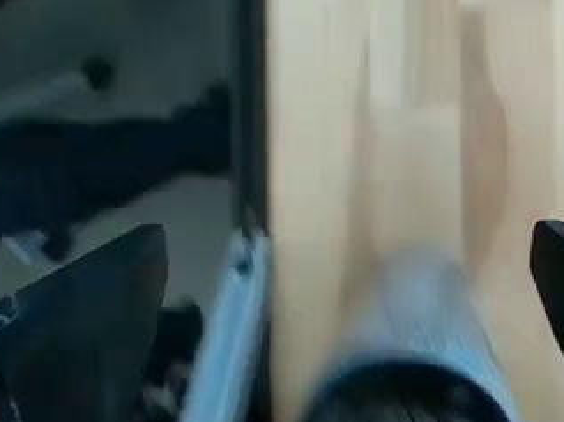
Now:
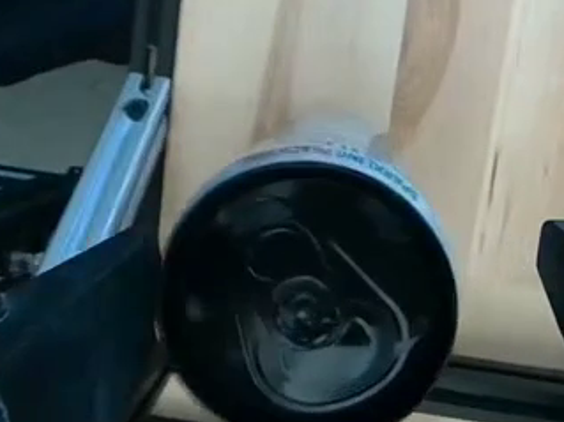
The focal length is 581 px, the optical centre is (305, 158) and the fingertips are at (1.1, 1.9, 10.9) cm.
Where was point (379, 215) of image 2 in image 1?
[463, 401]
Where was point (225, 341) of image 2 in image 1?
out of view
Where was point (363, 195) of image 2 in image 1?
[449, 386]
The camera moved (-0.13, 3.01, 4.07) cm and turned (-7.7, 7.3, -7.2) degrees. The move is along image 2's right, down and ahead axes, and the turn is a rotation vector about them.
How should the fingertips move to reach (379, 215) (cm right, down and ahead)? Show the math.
Same point in image 1: (463, 401)
Lens distortion: small
Corrected for the turn = (463, 401) rotated by (7.7, -7.3, 7.2) degrees = (356, 321)
Parallax in y = 321 - 215 = 106 px
Pixels from centre = 321 - 158 = 163 px
Depth = (focal length × move down - pixels from centre × move ahead) / parallax = (581 × 3.01 - 163 × 4.07) / 106 = (1748.81 - 663.41) / 106 = 1085.4 / 106 = 10.2 cm
Right of the camera = (x - centre x) × depth / focal length = (379 - 305) × 10.2 / 581 = 1.3 cm
Down from the camera = (y - centre y) × depth / focal length = (215 - 158) × 10.2 / 581 = 1.0 cm
Offset = (right, down, depth) - fingertips = (1.3, 1.0, 10.2) - (1.1, 1.9, 10.9) = (0.2, -0.9, -0.7) cm
Between the fingers? yes
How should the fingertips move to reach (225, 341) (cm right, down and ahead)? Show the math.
Same point in image 1: out of view, so can't triangulate
Estimated depth ≈ 10.6 cm
Right of the camera = (x - centre x) × depth / focal length = (225 - 305) × 10.6 / 581 = -1.5 cm
Down from the camera = (y - centre y) × depth / focal length = (341 - 158) × 10.6 / 581 = 3.3 cm
Offset = (right, down, depth) - fingertips = (-1.5, 3.3, 10.6) - (1.1, 1.9, 10.9) = (-2.6, 1.4, -0.3) cm
Between the fingers? maybe
